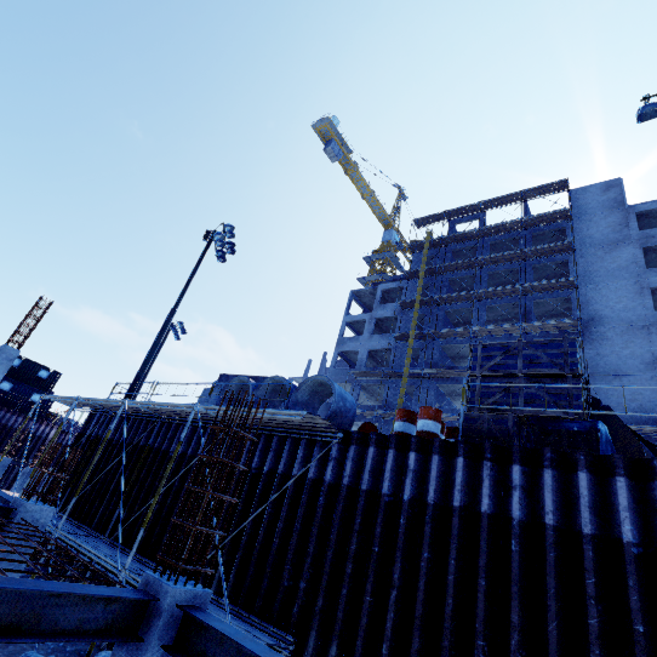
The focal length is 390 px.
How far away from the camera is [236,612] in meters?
8.80

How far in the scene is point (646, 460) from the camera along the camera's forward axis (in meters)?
6.29

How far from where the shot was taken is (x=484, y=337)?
109 ft

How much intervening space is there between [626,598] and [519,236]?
38740mm

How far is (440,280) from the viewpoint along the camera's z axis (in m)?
41.5

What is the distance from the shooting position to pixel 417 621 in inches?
270

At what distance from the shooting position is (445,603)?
6.78m

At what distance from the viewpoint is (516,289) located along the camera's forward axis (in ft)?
114

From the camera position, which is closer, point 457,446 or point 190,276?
point 457,446

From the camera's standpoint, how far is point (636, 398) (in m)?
26.9

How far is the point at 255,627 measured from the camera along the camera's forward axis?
26.2 ft

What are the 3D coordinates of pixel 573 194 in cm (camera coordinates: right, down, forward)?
(2405, -1319, 3763)

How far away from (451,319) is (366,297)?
1168cm

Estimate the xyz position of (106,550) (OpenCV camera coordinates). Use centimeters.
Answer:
(-600, 597, 1075)

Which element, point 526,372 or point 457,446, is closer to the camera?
point 457,446

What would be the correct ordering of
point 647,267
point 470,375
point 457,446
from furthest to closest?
point 647,267 → point 470,375 → point 457,446

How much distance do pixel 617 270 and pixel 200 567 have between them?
3758cm

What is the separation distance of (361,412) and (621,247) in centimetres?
2638

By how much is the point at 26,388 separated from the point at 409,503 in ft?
141

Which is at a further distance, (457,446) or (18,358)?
(18,358)

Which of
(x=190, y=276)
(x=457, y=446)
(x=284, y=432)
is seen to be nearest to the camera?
(x=457, y=446)

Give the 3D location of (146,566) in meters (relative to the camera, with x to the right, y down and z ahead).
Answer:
(-4.78, 6.21, 10.48)

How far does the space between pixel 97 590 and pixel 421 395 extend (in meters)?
33.9
